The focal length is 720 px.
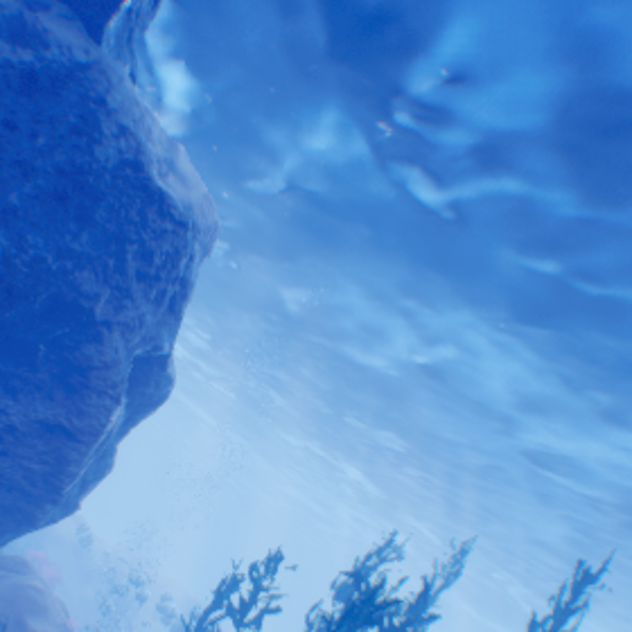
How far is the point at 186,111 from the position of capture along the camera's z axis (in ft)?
54.1

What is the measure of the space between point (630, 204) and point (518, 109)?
80.5 inches

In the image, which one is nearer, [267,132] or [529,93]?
[529,93]

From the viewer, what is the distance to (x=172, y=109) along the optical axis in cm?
1678

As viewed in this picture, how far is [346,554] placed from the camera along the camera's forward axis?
67.5 m

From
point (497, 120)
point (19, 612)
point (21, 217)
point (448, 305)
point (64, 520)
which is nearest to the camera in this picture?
point (21, 217)

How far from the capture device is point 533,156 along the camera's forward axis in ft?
38.0

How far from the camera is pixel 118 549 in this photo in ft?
104

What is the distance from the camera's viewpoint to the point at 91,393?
10.6 m

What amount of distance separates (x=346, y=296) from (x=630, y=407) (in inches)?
281

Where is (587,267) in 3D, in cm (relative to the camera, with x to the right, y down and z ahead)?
(426, -59, 1281)

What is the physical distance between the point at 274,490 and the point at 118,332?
2065 inches

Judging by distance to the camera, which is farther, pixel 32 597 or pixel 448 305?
pixel 448 305

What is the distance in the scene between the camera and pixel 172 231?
10.6 metres

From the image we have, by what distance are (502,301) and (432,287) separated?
5.58 feet

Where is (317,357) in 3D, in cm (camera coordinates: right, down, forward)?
(-9, 159, 2465)

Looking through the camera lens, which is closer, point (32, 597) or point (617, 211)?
point (32, 597)

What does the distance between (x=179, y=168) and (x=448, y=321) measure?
7962mm

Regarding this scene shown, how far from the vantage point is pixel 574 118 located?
10624 millimetres

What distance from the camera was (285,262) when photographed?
19.9 meters

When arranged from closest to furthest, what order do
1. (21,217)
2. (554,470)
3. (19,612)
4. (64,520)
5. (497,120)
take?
(21,217) → (19,612) → (497,120) → (554,470) → (64,520)

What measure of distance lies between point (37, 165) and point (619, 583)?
2371cm

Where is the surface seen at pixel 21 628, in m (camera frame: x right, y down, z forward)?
(-4.42, 4.67, 9.67)
